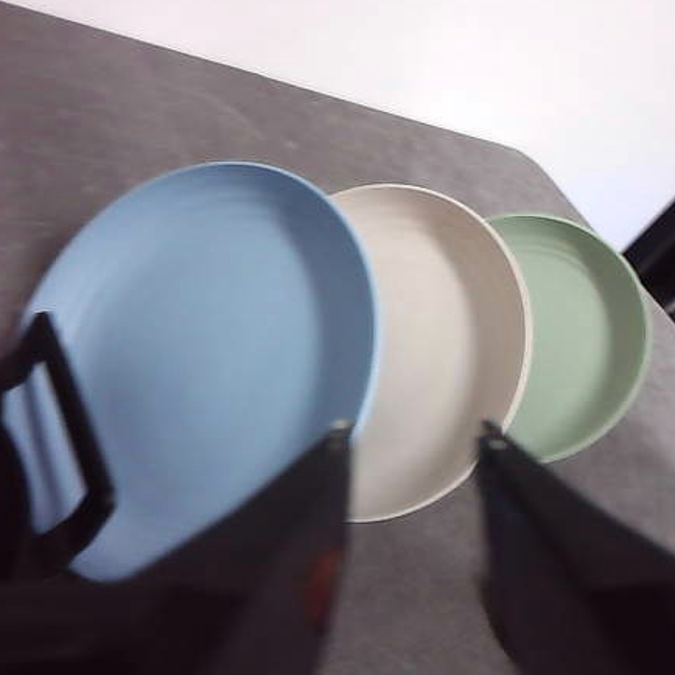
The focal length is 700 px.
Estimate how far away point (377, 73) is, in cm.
86.9
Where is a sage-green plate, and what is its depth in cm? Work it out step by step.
Location: (585, 293)
Opposite edges: (563, 220), (585, 446)
Size in the image = √((585 - 563)² + (446 - 220)²) = 227 px
True size ≈ 17.2 cm
Depth = focal length · true size / size in the image = 700 · 17.2 / 227 = 53.0 cm
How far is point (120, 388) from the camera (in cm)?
35.0
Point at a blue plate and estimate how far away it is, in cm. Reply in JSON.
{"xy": [212, 302], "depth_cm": 35.6}
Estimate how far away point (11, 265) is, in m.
0.438
